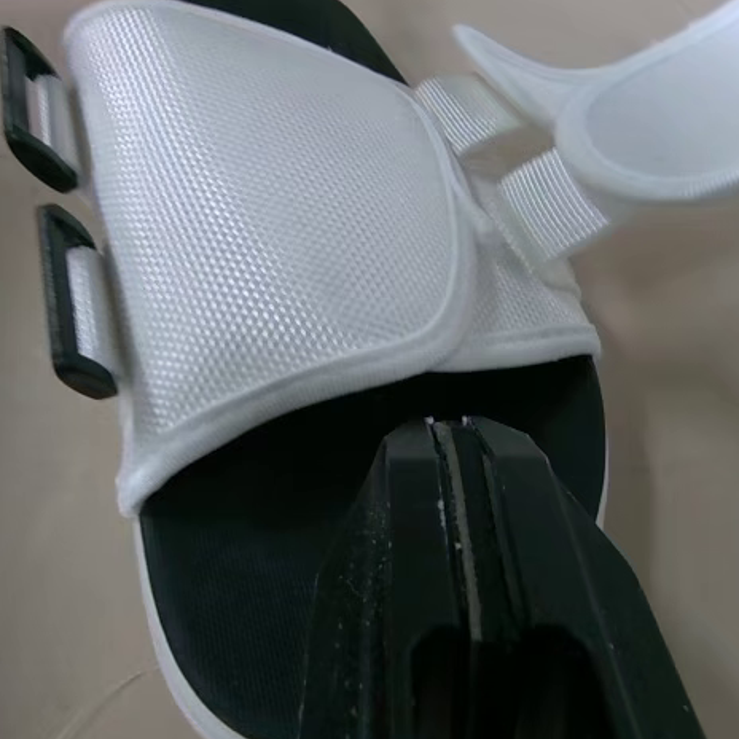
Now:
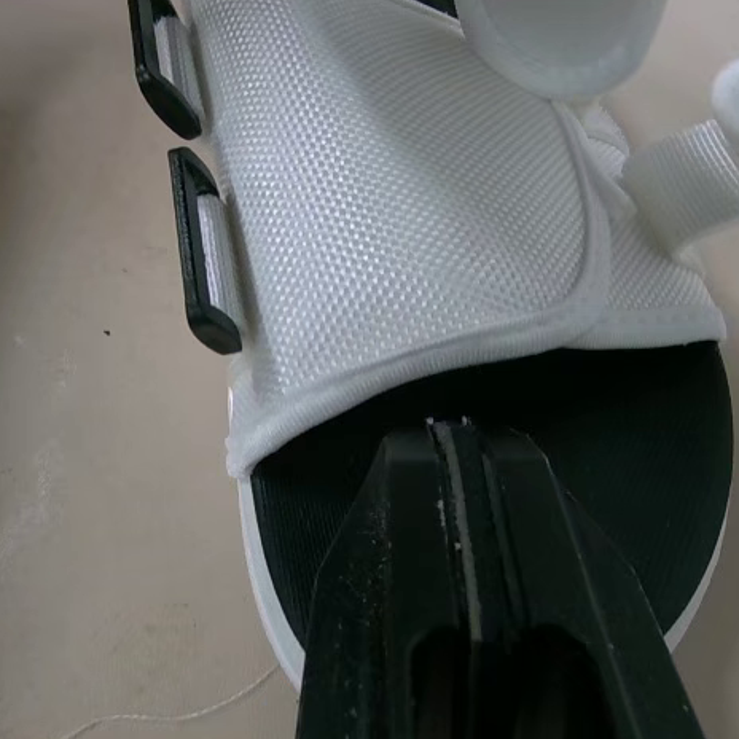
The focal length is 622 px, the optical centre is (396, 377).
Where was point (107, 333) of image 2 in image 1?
hidden
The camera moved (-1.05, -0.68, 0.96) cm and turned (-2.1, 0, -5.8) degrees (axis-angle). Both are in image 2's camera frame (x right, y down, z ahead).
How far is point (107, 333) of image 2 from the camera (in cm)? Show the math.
Match in image 1: hidden, so can't triangulate
Depth ≈ 15.9 cm
